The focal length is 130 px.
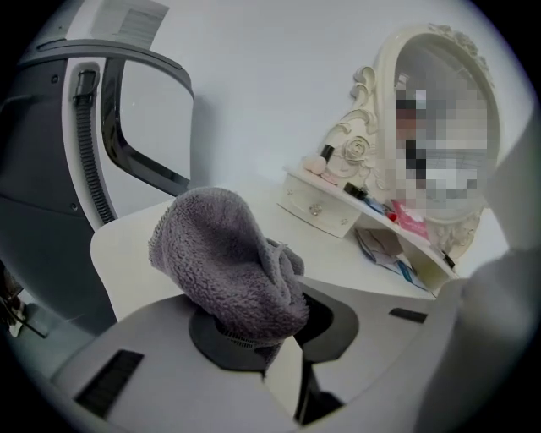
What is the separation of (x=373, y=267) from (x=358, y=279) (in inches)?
2.82

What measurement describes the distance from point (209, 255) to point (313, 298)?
6.6cm

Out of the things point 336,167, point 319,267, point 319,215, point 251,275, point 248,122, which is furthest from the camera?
point 248,122

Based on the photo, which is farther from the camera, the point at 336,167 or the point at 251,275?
the point at 336,167

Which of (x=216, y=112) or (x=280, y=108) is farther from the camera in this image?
(x=216, y=112)

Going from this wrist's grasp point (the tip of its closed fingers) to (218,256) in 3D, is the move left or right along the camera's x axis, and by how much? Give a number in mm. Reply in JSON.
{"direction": "left", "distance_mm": 39}

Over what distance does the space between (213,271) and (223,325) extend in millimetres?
30

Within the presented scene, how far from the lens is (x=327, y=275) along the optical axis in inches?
6.76

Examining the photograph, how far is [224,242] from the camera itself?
7.6 centimetres

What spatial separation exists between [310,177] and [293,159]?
0.164 m

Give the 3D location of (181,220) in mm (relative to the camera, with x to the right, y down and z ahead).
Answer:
(-52, 3, 66)

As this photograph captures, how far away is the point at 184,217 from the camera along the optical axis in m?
0.067

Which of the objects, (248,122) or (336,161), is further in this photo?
(248,122)

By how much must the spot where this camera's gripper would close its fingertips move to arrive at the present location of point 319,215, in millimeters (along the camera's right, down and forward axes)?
(91, -54, 139)

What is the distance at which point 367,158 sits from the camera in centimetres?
25.6

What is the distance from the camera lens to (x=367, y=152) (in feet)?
0.817

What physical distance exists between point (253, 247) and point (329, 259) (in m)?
0.175

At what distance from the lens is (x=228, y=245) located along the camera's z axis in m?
0.077

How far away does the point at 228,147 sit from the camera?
0.437m

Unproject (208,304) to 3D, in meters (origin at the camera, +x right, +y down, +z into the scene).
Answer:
(-0.032, 0.046, 0.055)

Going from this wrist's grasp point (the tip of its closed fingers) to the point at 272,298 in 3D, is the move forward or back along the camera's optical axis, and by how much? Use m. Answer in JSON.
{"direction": "back", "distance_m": 0.049}

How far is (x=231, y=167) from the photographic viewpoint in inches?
18.53

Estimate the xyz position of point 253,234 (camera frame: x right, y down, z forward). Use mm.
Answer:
(-10, 12, 77)

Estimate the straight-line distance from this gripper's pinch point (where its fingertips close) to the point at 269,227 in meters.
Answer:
0.118

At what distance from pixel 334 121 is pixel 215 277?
0.416 m

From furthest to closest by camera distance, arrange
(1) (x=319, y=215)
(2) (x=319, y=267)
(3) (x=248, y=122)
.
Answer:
(3) (x=248, y=122) > (1) (x=319, y=215) > (2) (x=319, y=267)

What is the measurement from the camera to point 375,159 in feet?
0.817
